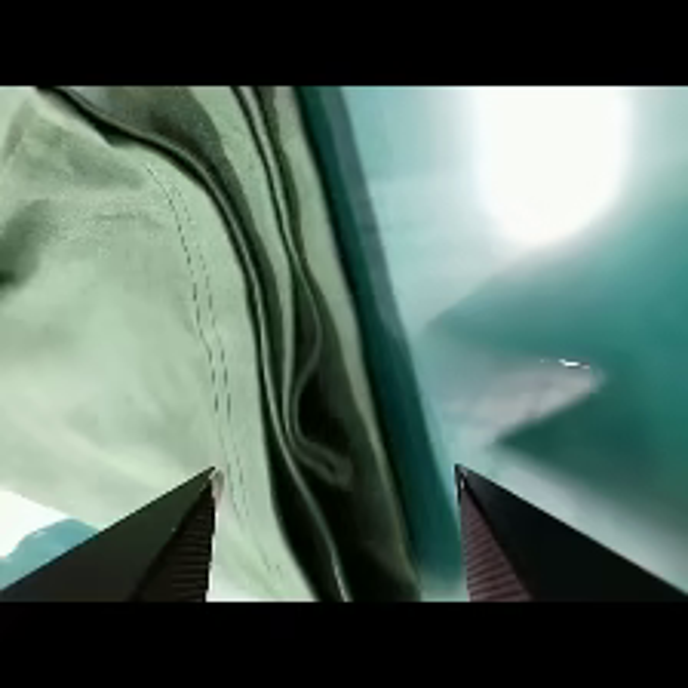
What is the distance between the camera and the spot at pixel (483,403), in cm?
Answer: 16.0cm.
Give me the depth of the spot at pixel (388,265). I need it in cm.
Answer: 16.0cm.
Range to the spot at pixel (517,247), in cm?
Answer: 13.8cm.
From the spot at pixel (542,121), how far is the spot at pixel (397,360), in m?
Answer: 0.065m.
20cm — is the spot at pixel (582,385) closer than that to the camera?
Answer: Yes.
